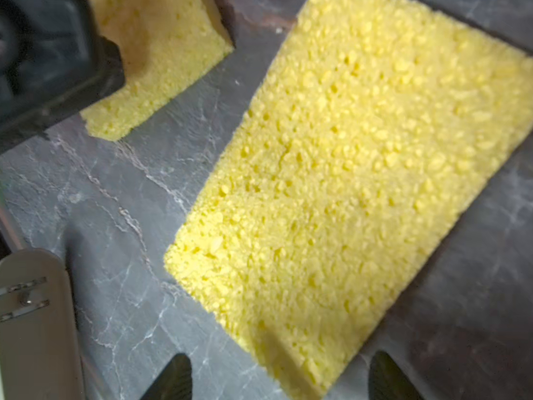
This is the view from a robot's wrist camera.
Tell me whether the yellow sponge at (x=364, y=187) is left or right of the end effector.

right

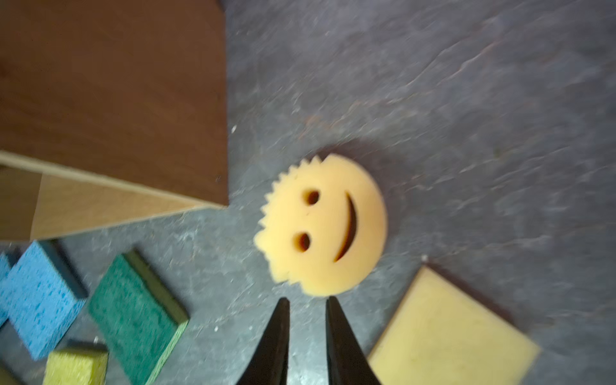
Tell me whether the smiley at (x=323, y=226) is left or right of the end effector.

right

